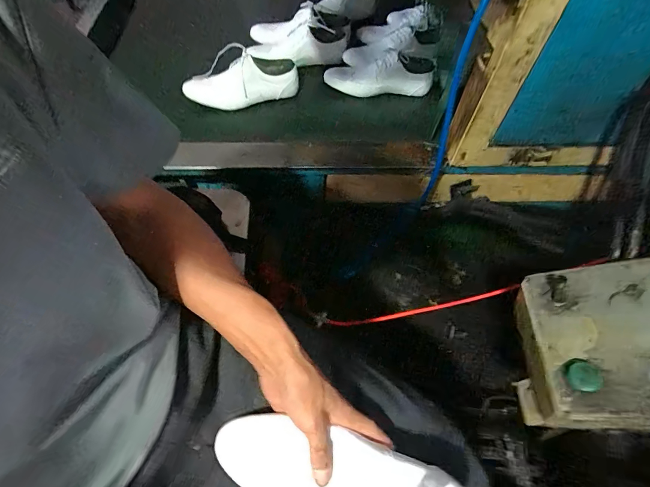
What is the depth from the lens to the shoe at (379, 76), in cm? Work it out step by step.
Opposite edges: (323, 74), (433, 73)
True size parallel to the image plane ≈ 29.6 cm
Size in pixels = sqrt((433 - 323)^2 + (74 - 73)^2) = 110 px
Focal length ≈ 350 px
Distance from the camera = focal length * true size / size in pixels = 350 * 29.6 / 110 = 94.2 cm
